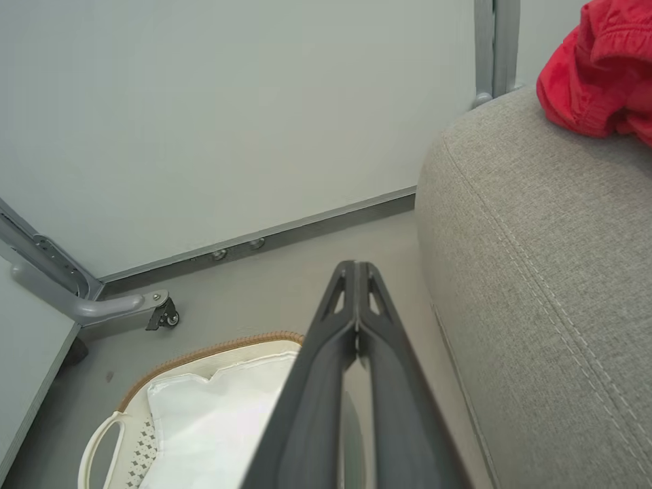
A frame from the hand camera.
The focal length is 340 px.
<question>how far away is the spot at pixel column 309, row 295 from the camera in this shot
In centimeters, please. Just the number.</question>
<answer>68.7</answer>
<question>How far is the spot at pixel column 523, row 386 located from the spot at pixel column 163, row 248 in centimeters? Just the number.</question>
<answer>77.7</answer>
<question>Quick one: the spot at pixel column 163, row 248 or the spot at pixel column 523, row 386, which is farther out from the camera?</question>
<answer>spot at pixel column 163, row 248</answer>
